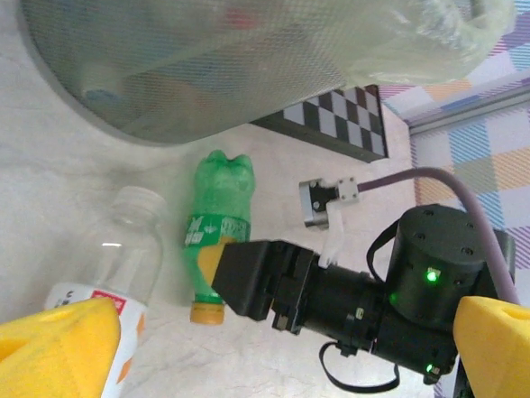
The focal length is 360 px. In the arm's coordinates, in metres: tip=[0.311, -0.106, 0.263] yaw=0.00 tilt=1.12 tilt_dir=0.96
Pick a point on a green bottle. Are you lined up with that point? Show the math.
Green bottle: pixel (217, 214)
Spot straight below the gripper: (16, 321)
Offset right in the picture ~ 0.117 m
Offset up in the picture ~ 0.090 m
Picture right, in the arm's axes = (cos(yaw), sin(yaw)) = (cos(0.00), sin(0.00)) = (1.000, 0.000)
Picture up, in the arm's axes = (-sin(yaw), cos(yaw)) = (0.000, 1.000)
Move = offset right * picture right + offset up * picture up = 0.117 * (1.000, 0.000) + 0.090 * (0.000, 1.000) = (0.117, 0.090) m
Goal = tip + move = (0.311, -0.106) + (0.117, 0.090) = (0.428, -0.016) m
Length of the move = sqrt(0.117**2 + 0.090**2) = 0.148 m
Lined up (within 0.02 m)? 0.148 >= 0.02, so no
